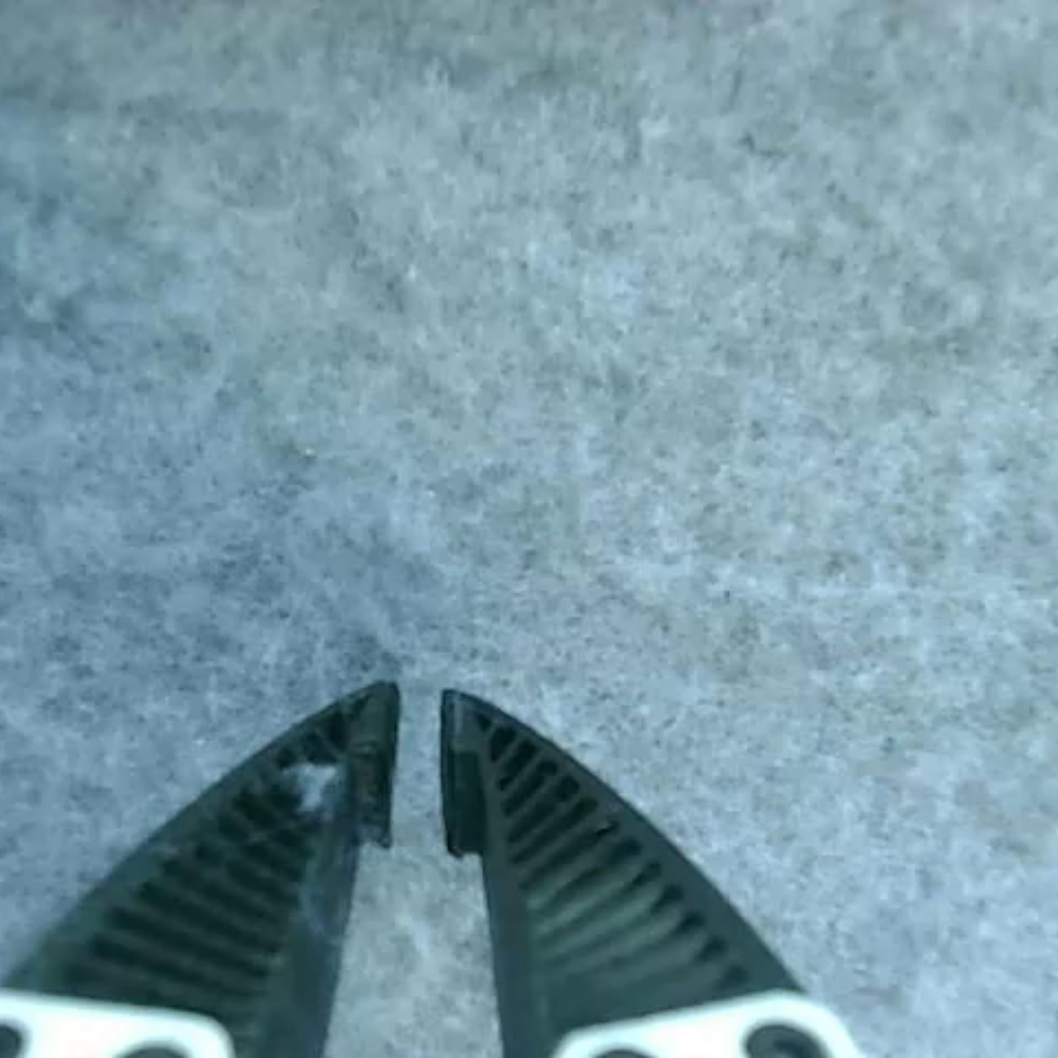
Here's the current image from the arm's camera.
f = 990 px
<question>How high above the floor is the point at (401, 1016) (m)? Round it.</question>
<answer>0.00 m</answer>
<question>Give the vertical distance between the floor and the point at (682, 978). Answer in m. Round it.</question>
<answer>0.05 m</answer>
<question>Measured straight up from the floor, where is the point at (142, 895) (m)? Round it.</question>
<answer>0.04 m</answer>
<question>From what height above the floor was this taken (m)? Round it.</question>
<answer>0.14 m</answer>
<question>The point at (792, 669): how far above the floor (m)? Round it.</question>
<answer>0.00 m</answer>
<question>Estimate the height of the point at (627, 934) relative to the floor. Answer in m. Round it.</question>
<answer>0.05 m</answer>
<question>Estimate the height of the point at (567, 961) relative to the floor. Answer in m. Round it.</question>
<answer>0.05 m</answer>
